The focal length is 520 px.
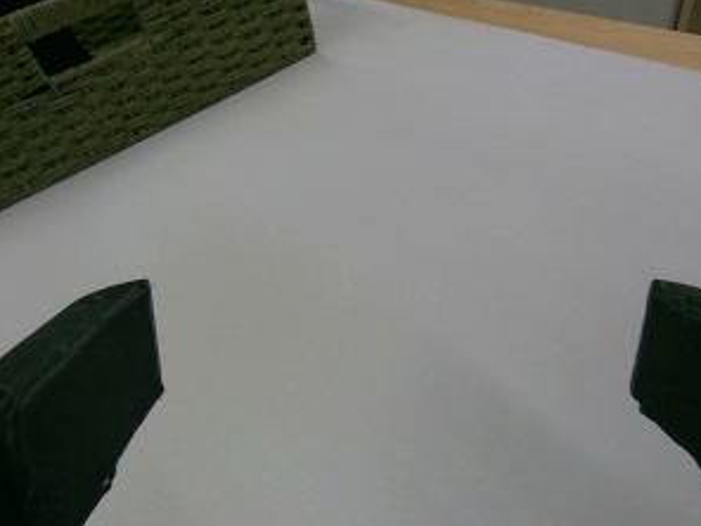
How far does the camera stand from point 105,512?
206mm

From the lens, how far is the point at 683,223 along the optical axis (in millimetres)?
260

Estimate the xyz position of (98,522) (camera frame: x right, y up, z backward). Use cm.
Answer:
(-10.1, -10.4, -20.4)

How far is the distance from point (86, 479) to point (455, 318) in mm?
193

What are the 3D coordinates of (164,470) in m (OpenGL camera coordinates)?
(-0.078, -0.087, -0.216)

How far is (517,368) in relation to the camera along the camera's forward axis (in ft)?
0.721

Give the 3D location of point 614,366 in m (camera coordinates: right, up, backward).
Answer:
(0.109, -0.043, -0.212)

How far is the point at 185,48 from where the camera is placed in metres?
0.424

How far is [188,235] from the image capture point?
0.329 metres

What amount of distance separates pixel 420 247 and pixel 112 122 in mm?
286

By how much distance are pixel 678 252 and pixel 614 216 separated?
3.7 centimetres

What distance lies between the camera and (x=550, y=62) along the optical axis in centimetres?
40.4

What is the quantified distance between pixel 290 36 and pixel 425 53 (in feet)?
0.413

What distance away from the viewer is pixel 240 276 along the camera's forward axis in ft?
0.962

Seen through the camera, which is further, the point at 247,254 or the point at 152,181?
the point at 152,181

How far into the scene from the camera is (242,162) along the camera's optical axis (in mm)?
381

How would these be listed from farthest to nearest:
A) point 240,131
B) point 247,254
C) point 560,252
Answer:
1. point 240,131
2. point 247,254
3. point 560,252

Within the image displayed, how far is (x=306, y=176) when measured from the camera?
0.352 meters

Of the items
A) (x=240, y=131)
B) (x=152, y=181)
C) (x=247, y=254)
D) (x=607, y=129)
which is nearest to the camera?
(x=247, y=254)

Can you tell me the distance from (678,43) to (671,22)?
1.108 meters

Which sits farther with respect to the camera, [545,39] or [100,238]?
[545,39]

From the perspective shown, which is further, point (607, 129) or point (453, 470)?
point (607, 129)

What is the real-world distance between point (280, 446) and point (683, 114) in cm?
31.4
